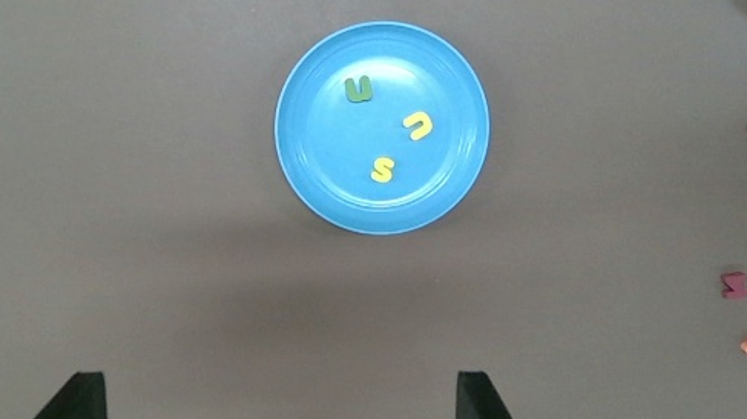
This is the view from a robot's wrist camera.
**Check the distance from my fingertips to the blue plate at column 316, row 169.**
41.0cm

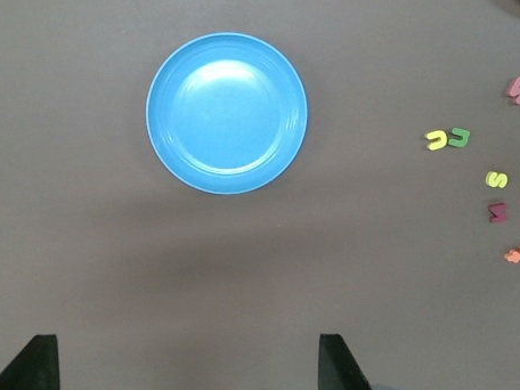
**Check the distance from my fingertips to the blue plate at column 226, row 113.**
42.1cm

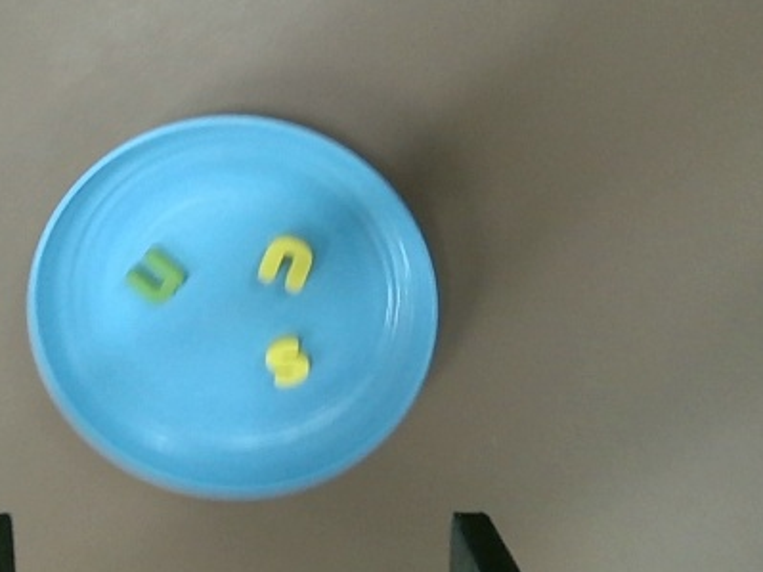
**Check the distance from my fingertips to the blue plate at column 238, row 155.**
21.3cm

